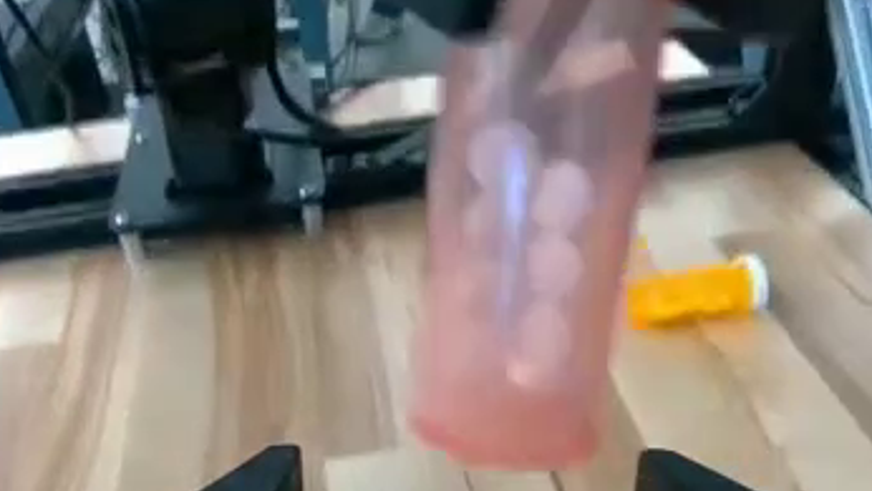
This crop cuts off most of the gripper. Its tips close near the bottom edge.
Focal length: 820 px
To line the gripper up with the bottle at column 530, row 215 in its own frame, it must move 1.5 inches up.
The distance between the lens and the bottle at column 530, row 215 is 3.4 inches.
